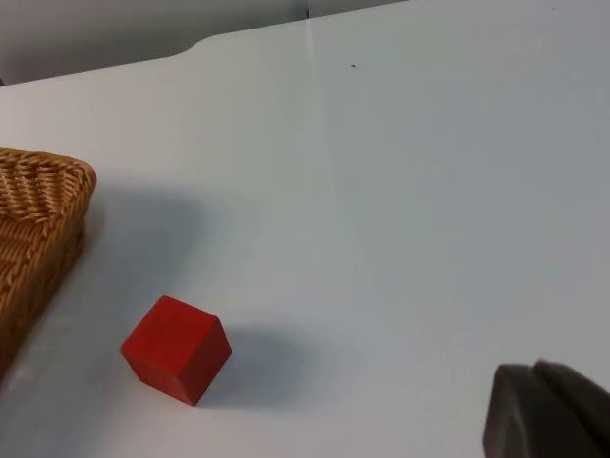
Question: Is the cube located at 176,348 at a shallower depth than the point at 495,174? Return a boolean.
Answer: True

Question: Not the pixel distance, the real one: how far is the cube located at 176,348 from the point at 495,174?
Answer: 0.313 m

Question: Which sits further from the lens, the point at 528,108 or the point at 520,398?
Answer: The point at 528,108

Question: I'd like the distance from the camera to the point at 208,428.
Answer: 0.406 m

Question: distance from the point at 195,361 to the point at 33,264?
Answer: 0.148 m

